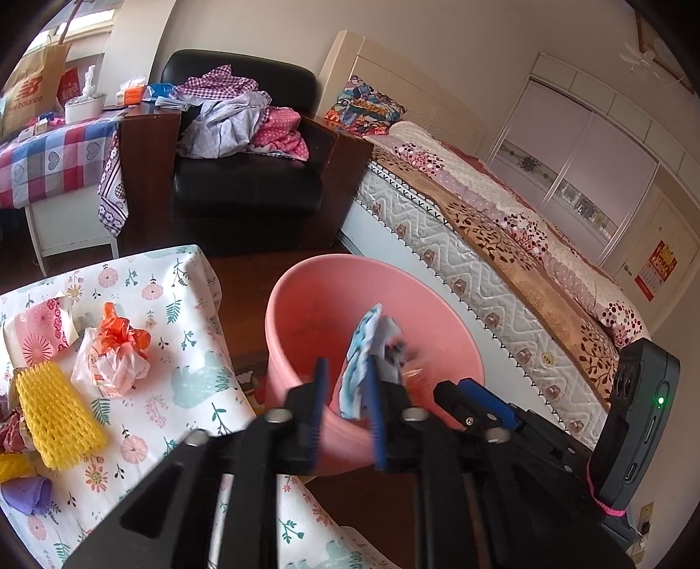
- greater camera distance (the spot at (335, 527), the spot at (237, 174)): the spot at (237, 174)
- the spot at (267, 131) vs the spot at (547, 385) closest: the spot at (547, 385)
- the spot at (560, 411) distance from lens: 23 inches
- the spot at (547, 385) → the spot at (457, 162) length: 41 inches
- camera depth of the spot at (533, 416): 6 inches
